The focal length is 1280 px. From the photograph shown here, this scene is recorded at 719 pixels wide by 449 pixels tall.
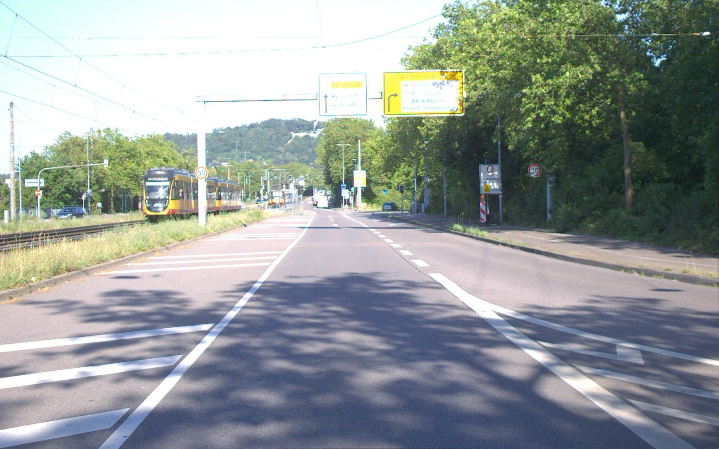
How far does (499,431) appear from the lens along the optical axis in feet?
27.7

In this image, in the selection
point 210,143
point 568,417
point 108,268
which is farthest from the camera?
point 210,143

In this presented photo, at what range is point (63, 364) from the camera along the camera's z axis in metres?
11.8

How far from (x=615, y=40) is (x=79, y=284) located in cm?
2881

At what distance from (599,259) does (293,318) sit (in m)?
15.7

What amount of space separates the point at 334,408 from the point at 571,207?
44.7m

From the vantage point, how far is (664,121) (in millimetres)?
64545

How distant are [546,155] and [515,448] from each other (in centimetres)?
5778

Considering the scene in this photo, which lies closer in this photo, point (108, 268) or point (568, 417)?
point (568, 417)

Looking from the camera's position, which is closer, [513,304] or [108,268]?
[513,304]

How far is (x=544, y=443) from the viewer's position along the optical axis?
8.11 m

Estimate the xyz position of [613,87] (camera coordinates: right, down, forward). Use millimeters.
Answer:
(10631, -5472, 53254)

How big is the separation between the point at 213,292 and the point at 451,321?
18.8ft

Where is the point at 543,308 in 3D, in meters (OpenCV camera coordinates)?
(2.64, 1.26, 18.21)

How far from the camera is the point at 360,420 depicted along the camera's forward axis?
349 inches

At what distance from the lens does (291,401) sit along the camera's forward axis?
31.9ft

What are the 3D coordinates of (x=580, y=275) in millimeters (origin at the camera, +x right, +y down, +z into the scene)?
(4475, 1113, 25752)

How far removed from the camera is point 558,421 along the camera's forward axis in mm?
8881

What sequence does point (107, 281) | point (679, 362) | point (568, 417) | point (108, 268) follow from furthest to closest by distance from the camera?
1. point (108, 268)
2. point (107, 281)
3. point (679, 362)
4. point (568, 417)

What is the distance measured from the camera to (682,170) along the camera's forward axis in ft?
165

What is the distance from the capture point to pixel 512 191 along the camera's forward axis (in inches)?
2692

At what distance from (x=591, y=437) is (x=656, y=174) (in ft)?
141

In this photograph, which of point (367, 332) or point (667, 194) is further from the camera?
point (667, 194)
